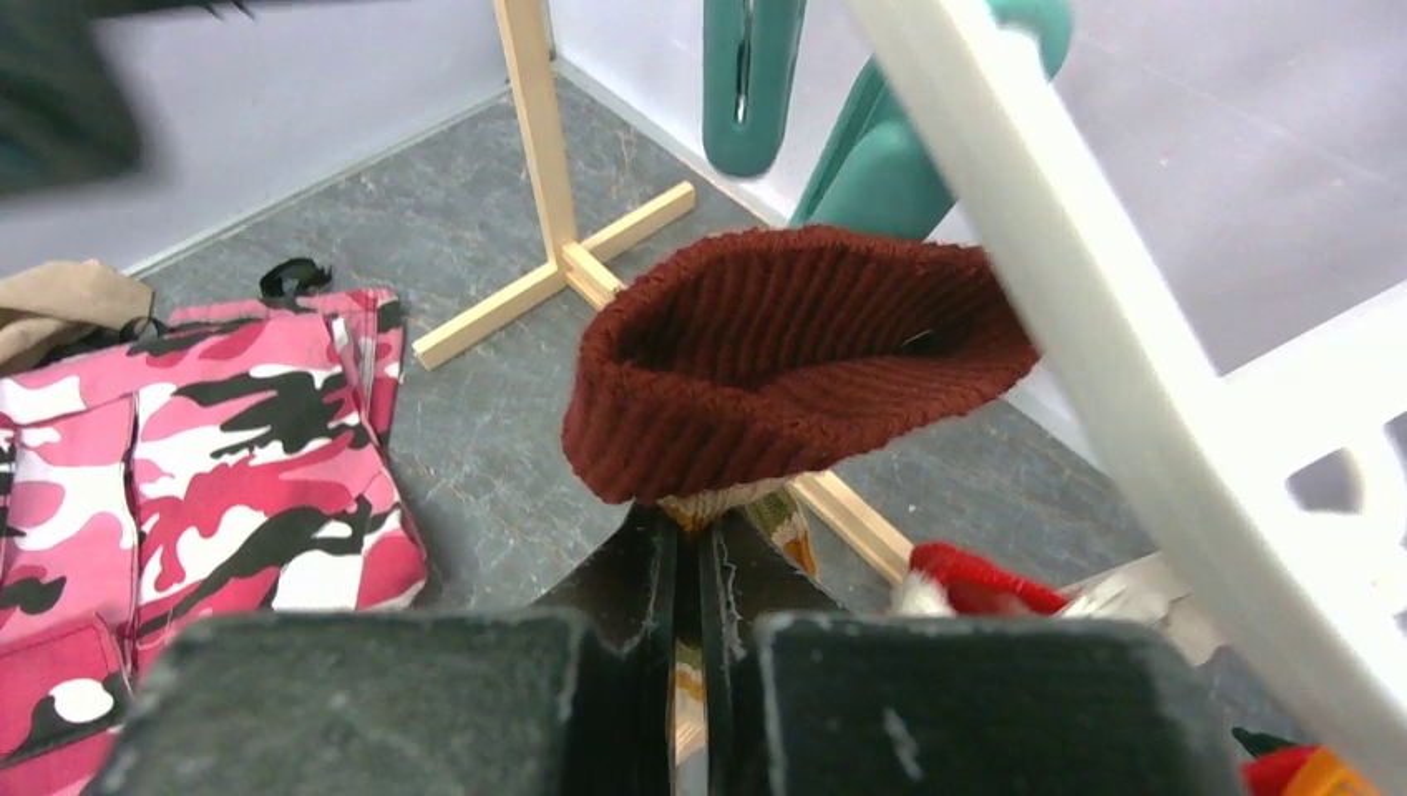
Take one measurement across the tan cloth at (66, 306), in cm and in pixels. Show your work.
True size ≈ 6.0 cm
Endpoints: (50, 262), (78, 337)
Size in the image = √((78 - 50)² + (337 - 262)²) = 80 px
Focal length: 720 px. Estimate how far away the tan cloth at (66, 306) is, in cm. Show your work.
Distance = focal length · true size / size in the image = 720 · 6.0 / 80 = 54.0 cm
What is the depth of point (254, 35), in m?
0.600
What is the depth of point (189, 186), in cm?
63.1
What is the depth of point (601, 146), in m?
0.684
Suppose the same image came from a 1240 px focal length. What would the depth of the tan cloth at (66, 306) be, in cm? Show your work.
Distance = focal length · true size / size in the image = 1240 · 6.0 / 80 = 93.0 cm
